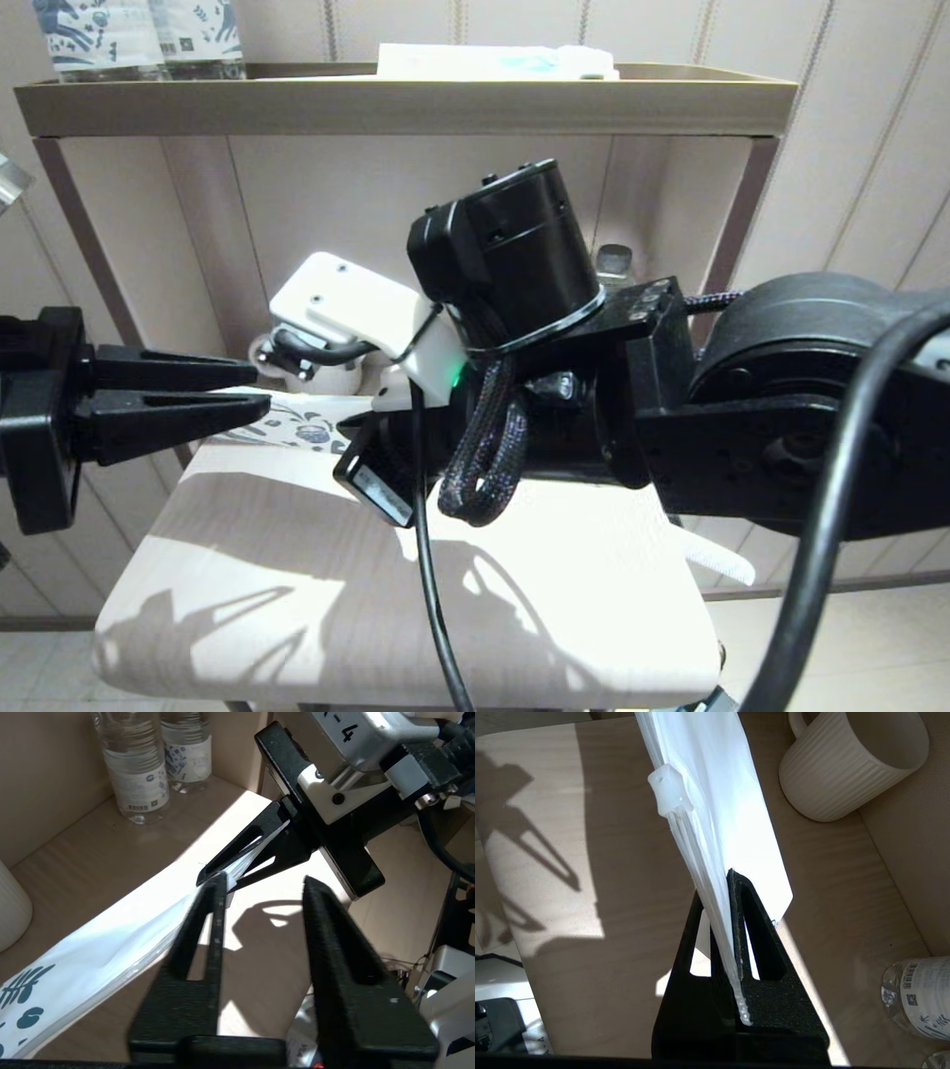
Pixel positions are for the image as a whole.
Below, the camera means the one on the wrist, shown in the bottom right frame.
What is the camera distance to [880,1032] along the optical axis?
287 mm

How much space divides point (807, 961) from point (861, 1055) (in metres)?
0.090

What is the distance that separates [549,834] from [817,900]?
24.3cm

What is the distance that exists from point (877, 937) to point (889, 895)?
0.050 m

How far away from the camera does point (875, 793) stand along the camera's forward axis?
286 mm

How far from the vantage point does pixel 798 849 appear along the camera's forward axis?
31.6cm

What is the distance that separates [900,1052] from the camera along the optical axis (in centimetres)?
28.9

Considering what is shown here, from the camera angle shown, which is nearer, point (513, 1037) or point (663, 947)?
point (663, 947)

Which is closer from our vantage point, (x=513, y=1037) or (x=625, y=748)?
(x=625, y=748)

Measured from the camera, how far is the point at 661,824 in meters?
0.279

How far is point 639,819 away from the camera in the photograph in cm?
27.4

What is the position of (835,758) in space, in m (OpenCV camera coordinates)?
(0.098, -0.105, 0.258)

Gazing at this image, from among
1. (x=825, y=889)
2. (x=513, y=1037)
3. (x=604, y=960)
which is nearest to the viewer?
(x=604, y=960)

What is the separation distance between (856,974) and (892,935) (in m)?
0.059

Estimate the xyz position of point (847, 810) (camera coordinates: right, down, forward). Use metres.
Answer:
(0.128, -0.076, 0.309)

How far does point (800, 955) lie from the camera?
28.7 centimetres

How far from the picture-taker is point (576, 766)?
269mm
